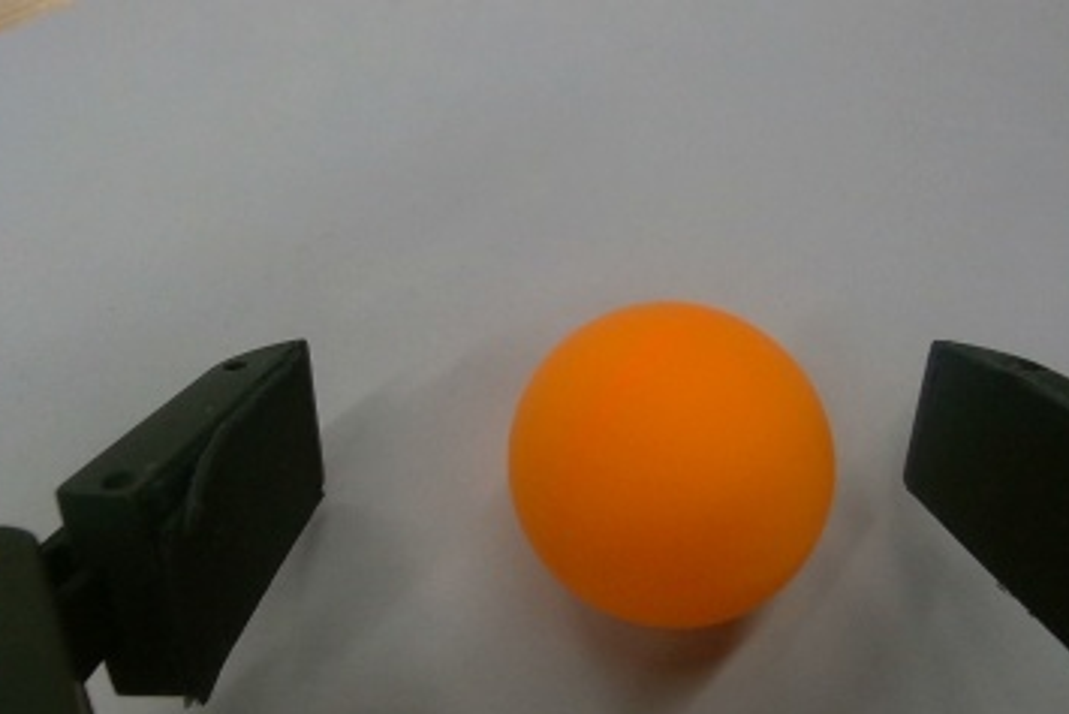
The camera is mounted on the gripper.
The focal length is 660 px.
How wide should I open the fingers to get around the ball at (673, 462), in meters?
0.040 m
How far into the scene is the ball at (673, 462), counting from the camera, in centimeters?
7.2 cm
